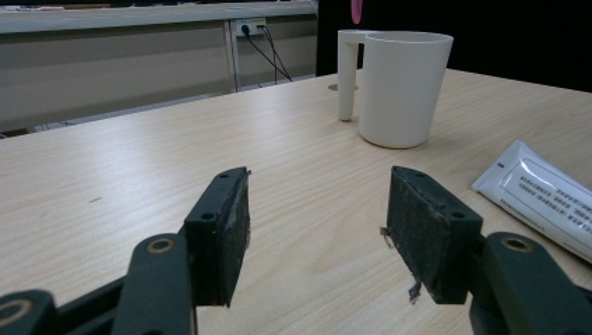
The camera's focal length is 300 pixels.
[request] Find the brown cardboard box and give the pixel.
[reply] not in frame
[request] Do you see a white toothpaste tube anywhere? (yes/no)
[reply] yes
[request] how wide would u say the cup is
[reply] 106 mm
